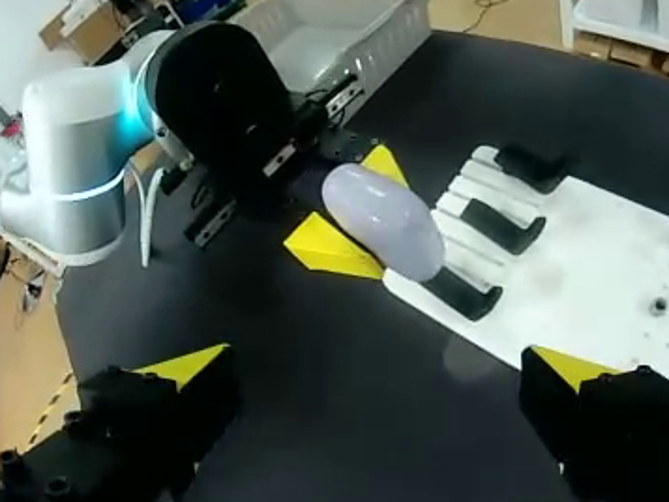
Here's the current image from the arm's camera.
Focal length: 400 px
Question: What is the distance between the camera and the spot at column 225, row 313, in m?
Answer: 0.375 m from the camera.

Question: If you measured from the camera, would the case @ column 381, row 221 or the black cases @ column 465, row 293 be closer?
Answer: Looks like the case.

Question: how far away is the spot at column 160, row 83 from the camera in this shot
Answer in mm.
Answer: About 174 mm from the camera.

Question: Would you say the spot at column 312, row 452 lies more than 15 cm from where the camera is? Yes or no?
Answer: Yes.

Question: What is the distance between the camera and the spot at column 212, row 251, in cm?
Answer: It's about 42.4 cm away.

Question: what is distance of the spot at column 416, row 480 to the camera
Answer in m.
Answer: Looks like 0.233 m.

